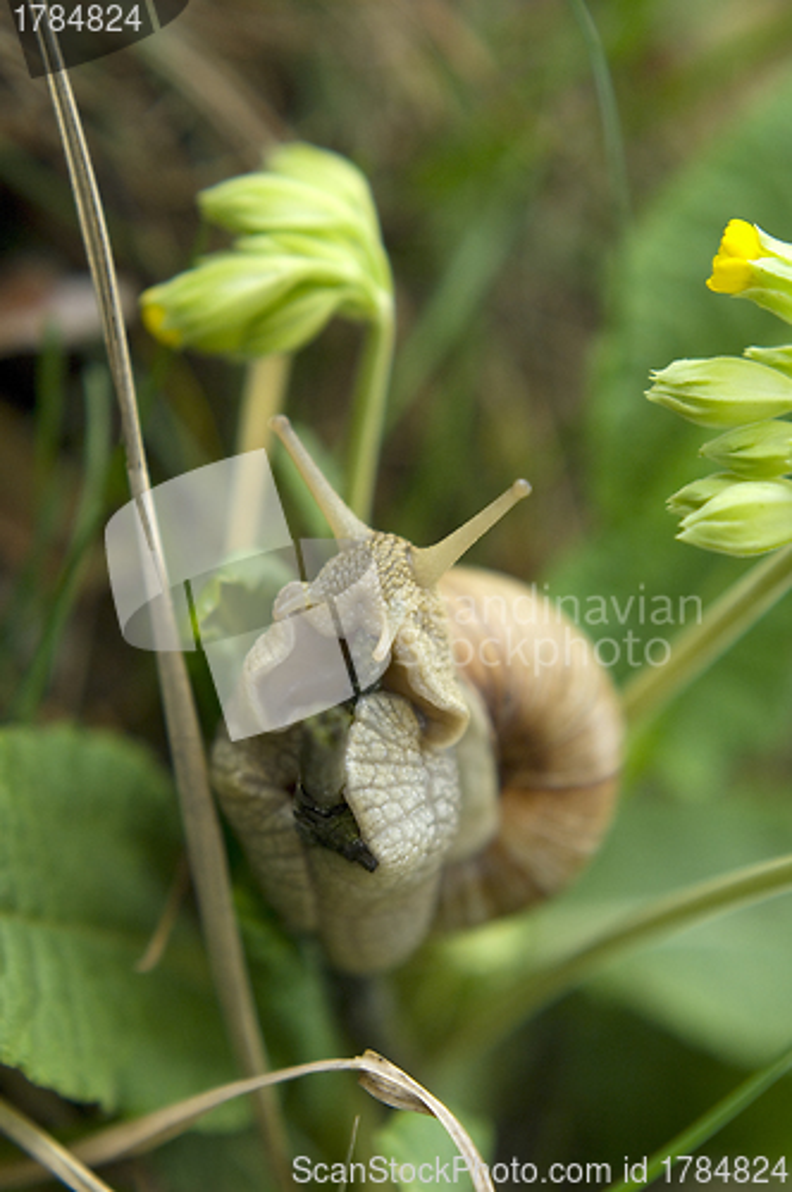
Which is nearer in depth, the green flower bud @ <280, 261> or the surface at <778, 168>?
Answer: The green flower bud @ <280, 261>
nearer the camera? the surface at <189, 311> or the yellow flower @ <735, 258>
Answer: The yellow flower @ <735, 258>
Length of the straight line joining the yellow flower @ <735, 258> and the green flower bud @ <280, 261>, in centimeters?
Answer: Around 5.6 cm
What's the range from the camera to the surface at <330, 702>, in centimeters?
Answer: Around 16.1 cm
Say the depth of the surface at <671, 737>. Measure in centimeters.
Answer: Around 23.5 cm
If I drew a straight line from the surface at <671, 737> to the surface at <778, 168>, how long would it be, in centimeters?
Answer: Around 8.5 cm
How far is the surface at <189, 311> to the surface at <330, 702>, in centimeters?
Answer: Around 5.2 cm
